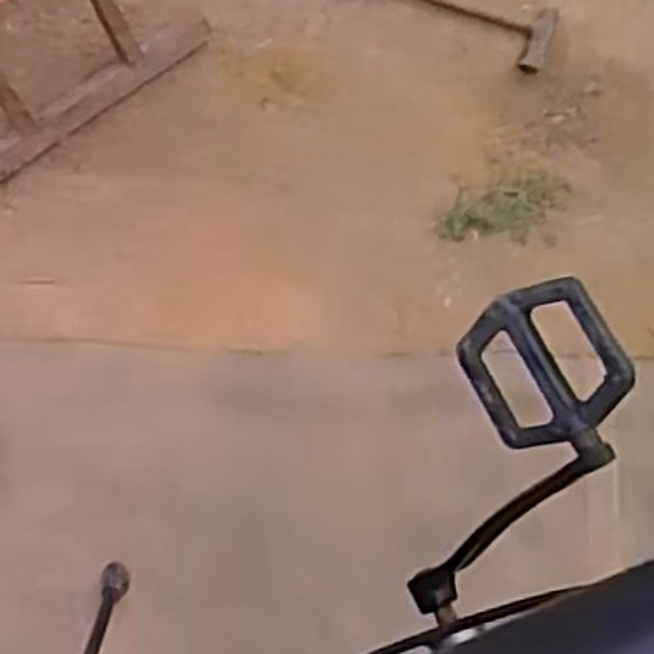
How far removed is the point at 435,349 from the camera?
1010 mm

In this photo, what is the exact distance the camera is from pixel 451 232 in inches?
41.56

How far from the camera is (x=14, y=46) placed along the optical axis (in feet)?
3.587

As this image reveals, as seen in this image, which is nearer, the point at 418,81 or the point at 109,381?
the point at 109,381

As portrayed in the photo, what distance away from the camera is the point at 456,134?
109.9 centimetres

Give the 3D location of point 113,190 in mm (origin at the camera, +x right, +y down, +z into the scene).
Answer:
(-220, -140, 1036)

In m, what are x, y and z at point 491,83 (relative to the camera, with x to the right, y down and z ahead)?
(0.178, -0.263, 1.108)

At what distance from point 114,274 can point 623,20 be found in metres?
0.617

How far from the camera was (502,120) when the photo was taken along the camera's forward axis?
3.639 ft

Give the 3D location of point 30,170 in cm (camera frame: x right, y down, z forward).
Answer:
(-30.3, -15.9, 102.3)

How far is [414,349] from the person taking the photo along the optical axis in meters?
1.014

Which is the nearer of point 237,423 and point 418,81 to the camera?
point 237,423

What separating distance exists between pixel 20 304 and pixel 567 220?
56.7cm

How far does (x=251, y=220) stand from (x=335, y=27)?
0.239 meters

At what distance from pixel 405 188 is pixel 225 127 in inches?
7.86

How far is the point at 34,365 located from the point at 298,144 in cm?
35.4

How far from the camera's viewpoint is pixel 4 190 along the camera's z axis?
101.9 cm

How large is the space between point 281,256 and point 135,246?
5.83 inches

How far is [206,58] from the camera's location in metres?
1.071

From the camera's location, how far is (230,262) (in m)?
1.031
